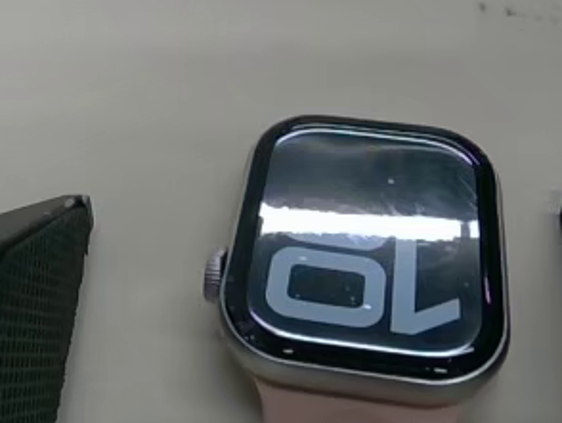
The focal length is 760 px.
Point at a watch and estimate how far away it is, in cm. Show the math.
Location: (356, 286)
Edges: (241, 364), (497, 364)
Size in the image = 497 - 241 = 256 px
True size ~ 2.9 cm
Depth = focal length * true size / size in the image = 760 * 2.9 / 256 = 8.6 cm
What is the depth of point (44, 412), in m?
0.086
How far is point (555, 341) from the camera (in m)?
0.099
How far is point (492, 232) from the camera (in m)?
0.095
